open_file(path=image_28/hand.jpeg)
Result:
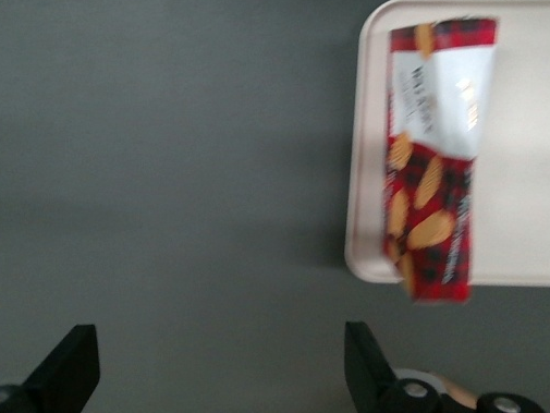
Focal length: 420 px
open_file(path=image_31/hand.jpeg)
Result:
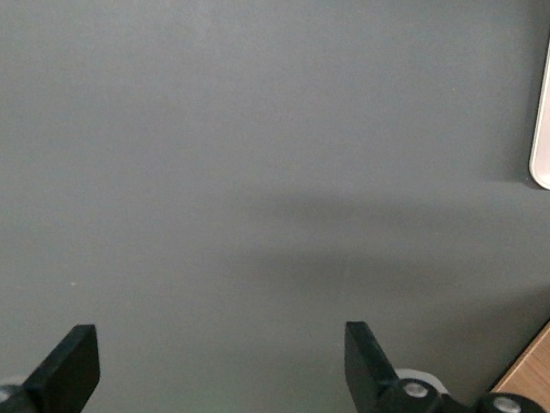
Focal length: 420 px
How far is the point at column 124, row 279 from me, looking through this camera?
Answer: 23.2 inches
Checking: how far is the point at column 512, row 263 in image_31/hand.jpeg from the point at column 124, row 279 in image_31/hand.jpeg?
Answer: 20.8 inches
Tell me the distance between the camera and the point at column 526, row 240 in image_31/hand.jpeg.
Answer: 22.5 inches
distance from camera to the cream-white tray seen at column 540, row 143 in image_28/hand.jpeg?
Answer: 16.0 inches
